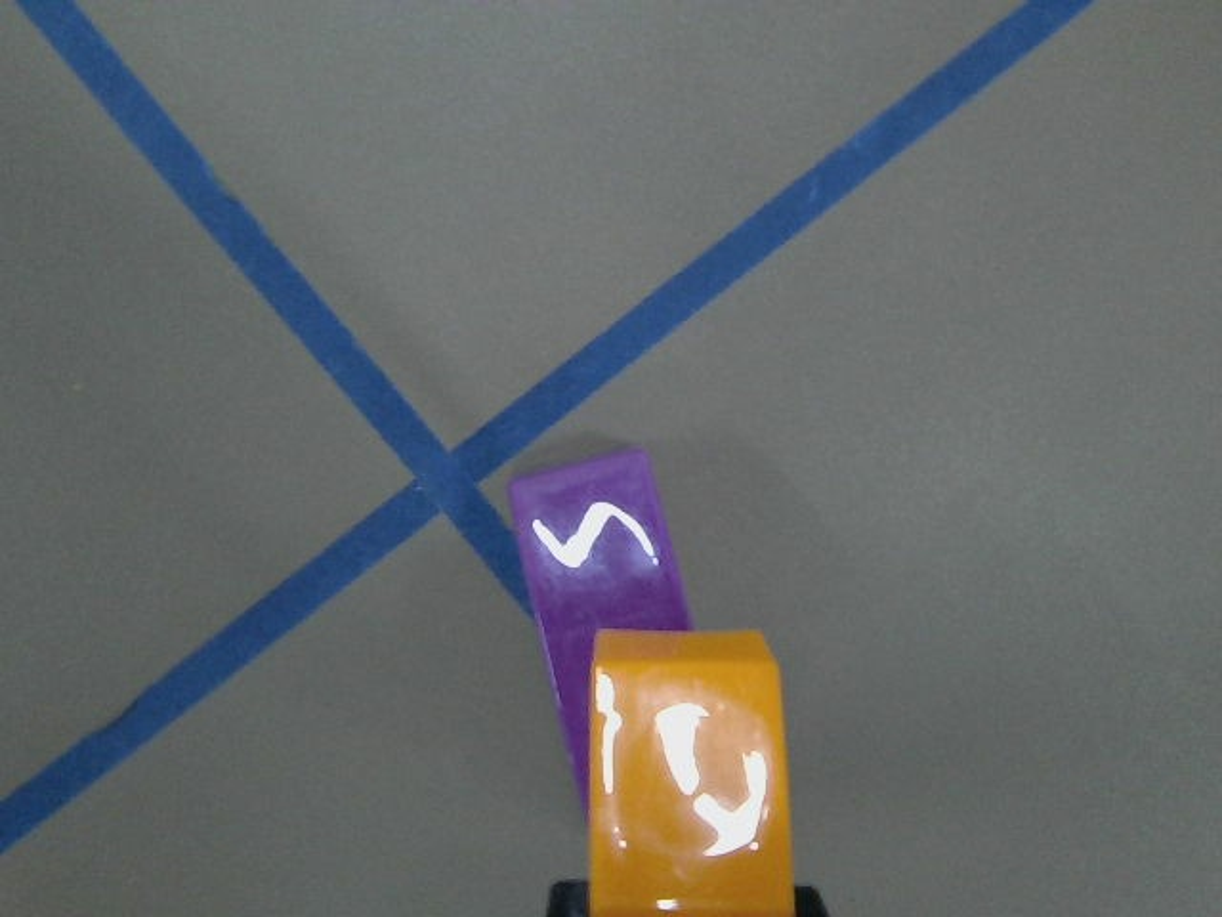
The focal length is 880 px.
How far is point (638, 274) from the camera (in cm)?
20.4
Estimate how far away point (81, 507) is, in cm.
20.3
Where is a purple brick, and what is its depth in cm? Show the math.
Location: (594, 562)
Edges: (543, 637), (686, 601)
Apparent size = sqrt((686 - 543)^2 + (637 - 601)^2) = 147 px
Actual size: about 3.1 cm
Depth = focal length * actual size / apparent size = 880 * 3.1 / 147 = 18.6 cm
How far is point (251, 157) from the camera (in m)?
0.198
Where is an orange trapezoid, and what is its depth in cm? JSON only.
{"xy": [686, 765], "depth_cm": 14.2}
